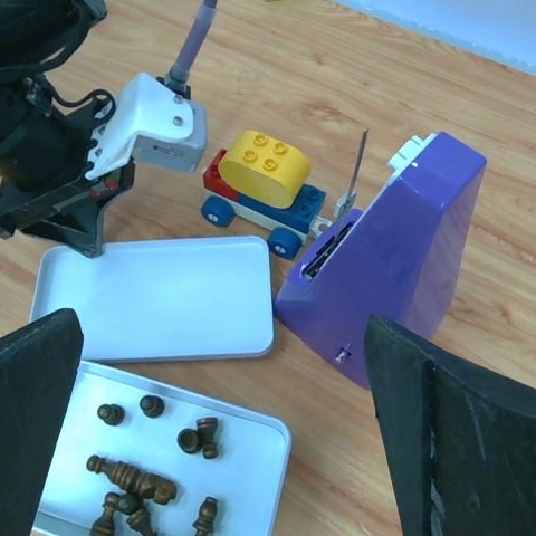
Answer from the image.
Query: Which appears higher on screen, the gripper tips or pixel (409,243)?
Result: Pixel (409,243)
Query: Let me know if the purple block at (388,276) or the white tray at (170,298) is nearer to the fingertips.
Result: The purple block
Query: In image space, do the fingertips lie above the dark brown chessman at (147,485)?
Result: Yes
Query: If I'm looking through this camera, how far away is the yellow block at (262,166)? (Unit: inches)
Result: 13.5 inches
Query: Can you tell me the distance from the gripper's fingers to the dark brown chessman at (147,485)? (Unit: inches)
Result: 8.8 inches
